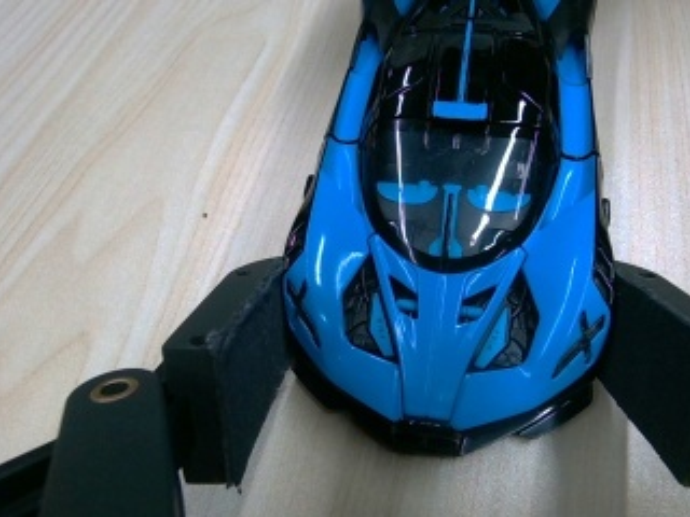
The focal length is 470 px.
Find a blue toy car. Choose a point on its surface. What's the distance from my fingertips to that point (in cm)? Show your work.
Where the fingertips would meet: pixel (436, 289), depth ≈ 11.4 cm
Blue toy car: pixel (449, 278), depth ≈ 8.4 cm
Forward = object depth - fingertip depth = 8.4 - 11.4 = -3.0 cm
Right of the fingertips ≈ 0.0 cm
Down from the fingertips ≈ -0.4 cm
Distance = sqrt(forward^2 + right^2 + down^2) = sqrt((-3.0)^2 + 0.0^2 + (-0.4)^2) = 3.0 cm
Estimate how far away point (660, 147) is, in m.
0.132
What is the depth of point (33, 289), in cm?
12.6
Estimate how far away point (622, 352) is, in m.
0.082
